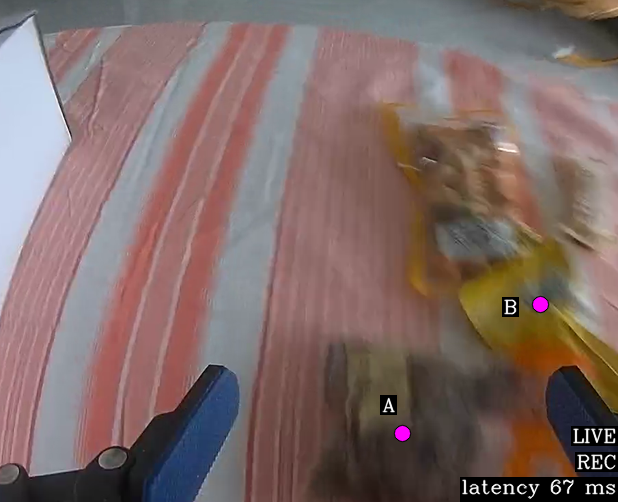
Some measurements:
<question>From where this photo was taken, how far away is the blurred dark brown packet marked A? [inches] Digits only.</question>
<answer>6.2</answer>
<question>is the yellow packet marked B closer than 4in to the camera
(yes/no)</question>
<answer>no</answer>
